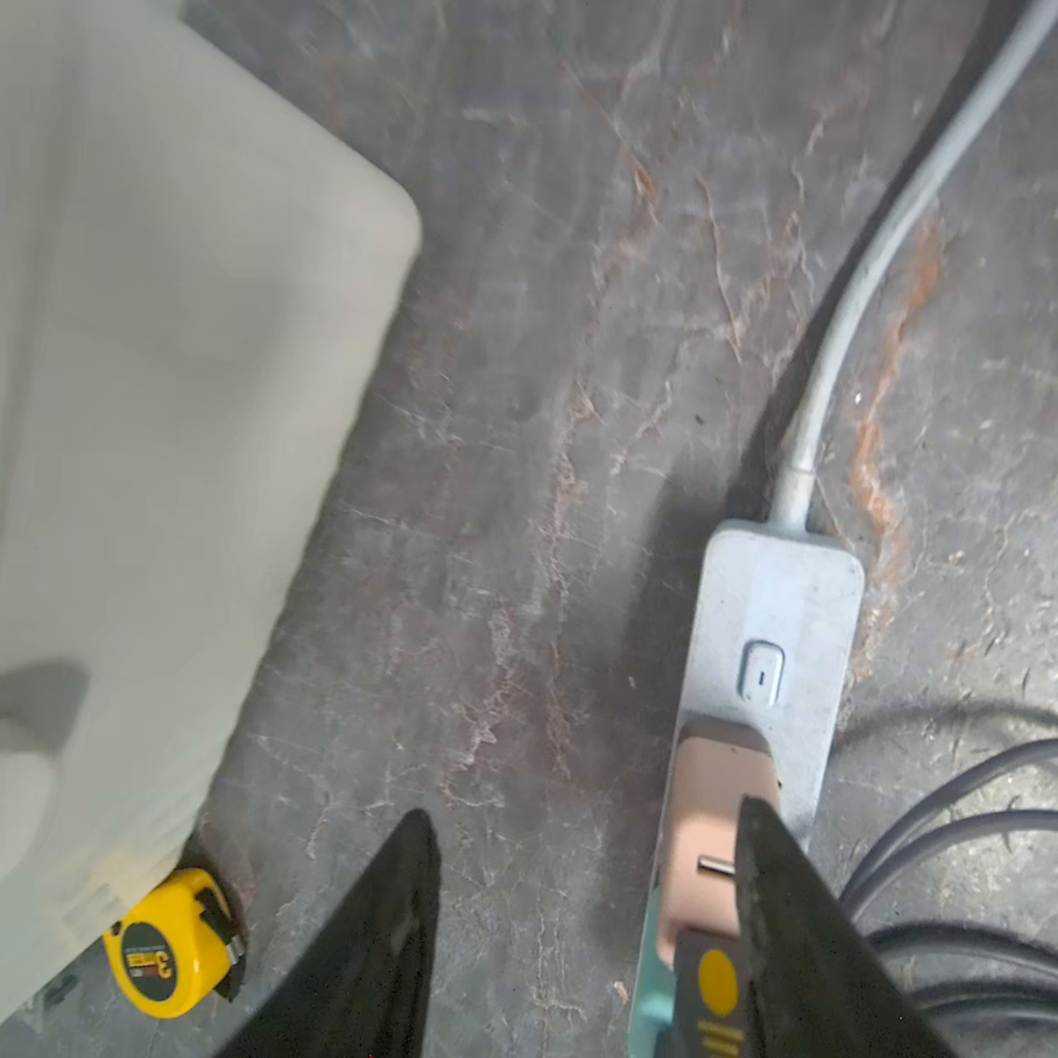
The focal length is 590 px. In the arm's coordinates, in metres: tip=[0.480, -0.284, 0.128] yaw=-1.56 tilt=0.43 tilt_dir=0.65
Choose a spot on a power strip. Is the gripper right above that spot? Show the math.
Power strip: pixel (779, 606)
Spot straight below the gripper: (667, 622)
Offset right in the picture ≈ 0.035 m
Offset up in the picture ≈ 0.016 m
Picture right, in the arm's axes = (cos(yaw), sin(yaw)) = (cos(-1.56), sin(-1.56)) = (0.011, -1.000)
Picture up, in the arm's axes = (-sin(yaw), cos(yaw)) = (1.000, 0.011)
Move = offset right × picture right + offset up × picture up = 0.035 × (0.011, -1.000) + 0.016 × (1.000, 0.011) = (0.016, -0.035) m
Goal = tip + move = (0.480, -0.284) + (0.016, -0.035) = (0.496, -0.319) m
Distance to move = √(0.016² + (-0.035)²) = 0.038 m
Lined up (within 0.02 m)? 0.038 ≥ 0.02, so no
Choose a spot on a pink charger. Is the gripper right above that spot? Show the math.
Pink charger: pixel (709, 826)
Spot straight below the gripper: (667, 622)
Offset right in the picture ≈ 0.019 m
Offset up in the picture ≈ -0.023 m
Picture right, in the arm's axes = (cos(yaw), sin(yaw)) = (cos(-1.56), sin(-1.56)) = (0.011, -1.000)
Picture up, in the arm's axes = (-sin(yaw), cos(yaw)) = (1.000, 0.011)
Move = offset right × picture right + offset up × picture up = 0.019 × (0.011, -1.000) + (-0.023) × (1.000, 0.011) = (-0.023, -0.019) m
Goal = tip + move = (0.480, -0.284) + (-0.023, -0.019) = (0.457, -0.303) m
Distance to move = √((-0.023)² + (-0.019)²) = 0.030 m
Lined up (within 0.02 m)? 0.030 ≥ 0.02, so no
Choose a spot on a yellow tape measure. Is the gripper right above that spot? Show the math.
Yellow tape measure: pixel (171, 954)
Spot straight below the gripper: (667, 622)
Offset right in the picture ≈ -0.215 m
Offset up in the picture ≈ -0.154 m
Picture right, in the arm's axes = (cos(yaw), sin(yaw)) = (cos(-1.56), sin(-1.56)) = (0.011, -1.000)
Picture up, in the arm's axes = (-sin(yaw), cos(yaw)) = (1.000, 0.011)
Move = offset right × picture right + offset up × picture up = -0.215 × (0.011, -1.000) + (-0.154) × (1.000, 0.011) = (-0.156, 0.213) m
Goal = tip + move = (0.480, -0.284) + (-0.156, 0.213) = (0.324, -0.071) m
Distance to move = √((-0.156)² + 0.213²) = 0.264 m
Lined up (within 0.02 m)? 0.264 ≥ 0.02, so no
